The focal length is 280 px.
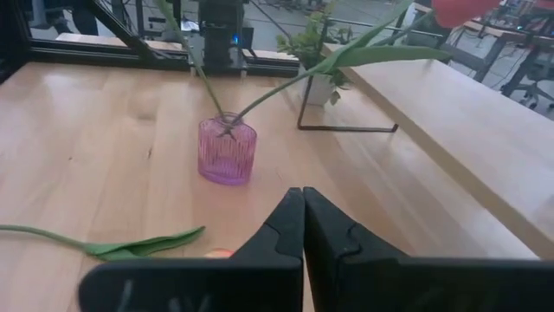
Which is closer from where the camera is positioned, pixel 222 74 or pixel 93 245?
pixel 93 245

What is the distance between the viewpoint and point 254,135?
12.77 inches

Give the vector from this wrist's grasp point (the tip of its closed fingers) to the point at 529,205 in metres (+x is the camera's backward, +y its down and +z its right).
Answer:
(-0.057, 0.012, 0.140)

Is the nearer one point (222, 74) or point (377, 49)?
point (377, 49)

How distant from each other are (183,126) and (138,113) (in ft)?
0.24

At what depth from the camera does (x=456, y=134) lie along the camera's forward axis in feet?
0.75

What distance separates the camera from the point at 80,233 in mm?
258

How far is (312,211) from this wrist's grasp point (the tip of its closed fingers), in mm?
27

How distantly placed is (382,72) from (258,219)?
0.23 meters

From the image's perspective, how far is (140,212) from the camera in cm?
28.9

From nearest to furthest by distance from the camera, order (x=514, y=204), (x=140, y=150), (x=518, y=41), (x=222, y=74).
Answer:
(x=514, y=204), (x=140, y=150), (x=222, y=74), (x=518, y=41)

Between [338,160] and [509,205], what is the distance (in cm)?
26.8

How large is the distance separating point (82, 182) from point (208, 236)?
0.15 meters

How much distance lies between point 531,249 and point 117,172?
14.66 inches

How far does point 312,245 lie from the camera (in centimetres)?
8.3

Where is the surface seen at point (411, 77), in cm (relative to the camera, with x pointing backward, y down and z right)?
(-34.2, -9.4, 16.6)

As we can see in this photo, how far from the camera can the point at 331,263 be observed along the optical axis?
0.07 meters

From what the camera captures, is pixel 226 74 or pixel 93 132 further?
pixel 226 74

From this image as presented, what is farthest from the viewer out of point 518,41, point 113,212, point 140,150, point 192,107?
point 518,41

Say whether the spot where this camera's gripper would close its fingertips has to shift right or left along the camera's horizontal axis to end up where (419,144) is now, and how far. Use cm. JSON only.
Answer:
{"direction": "right", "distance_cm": 10.8}

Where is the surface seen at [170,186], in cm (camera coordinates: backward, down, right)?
(-32.5, 3.8, -12.1)

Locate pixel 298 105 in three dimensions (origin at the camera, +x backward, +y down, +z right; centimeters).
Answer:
(-55.6, -9.7, 4.4)

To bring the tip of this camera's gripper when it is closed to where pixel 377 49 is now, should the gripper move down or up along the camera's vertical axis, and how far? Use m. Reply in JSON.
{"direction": "up", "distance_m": 0.107}

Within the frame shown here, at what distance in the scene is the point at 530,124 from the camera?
282 millimetres

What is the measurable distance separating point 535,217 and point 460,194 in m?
0.29

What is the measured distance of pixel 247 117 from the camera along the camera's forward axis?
0.48 meters

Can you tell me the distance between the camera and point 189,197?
318 millimetres
